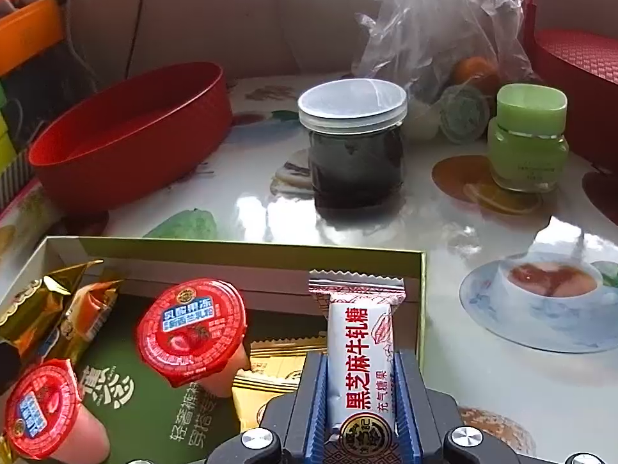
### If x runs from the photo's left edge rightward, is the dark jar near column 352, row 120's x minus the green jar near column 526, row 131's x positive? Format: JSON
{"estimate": "no"}

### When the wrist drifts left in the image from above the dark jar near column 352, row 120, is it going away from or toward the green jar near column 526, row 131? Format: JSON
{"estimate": "away from"}

